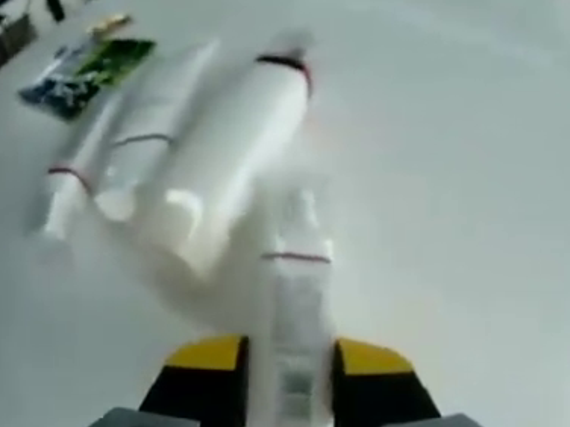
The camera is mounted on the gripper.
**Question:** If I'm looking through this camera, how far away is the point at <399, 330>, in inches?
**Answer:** Roughly 5.1 inches.

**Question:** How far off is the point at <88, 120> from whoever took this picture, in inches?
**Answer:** The point at <88, 120> sits about 7.1 inches away.

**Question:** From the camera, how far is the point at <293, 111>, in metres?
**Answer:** I'd estimate 0.164 metres.

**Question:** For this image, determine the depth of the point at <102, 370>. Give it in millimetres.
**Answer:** About 124 millimetres.

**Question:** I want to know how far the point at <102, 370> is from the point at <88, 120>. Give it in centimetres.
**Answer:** Straight line: 15.5 centimetres.

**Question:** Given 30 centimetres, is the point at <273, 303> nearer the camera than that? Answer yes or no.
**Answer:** yes

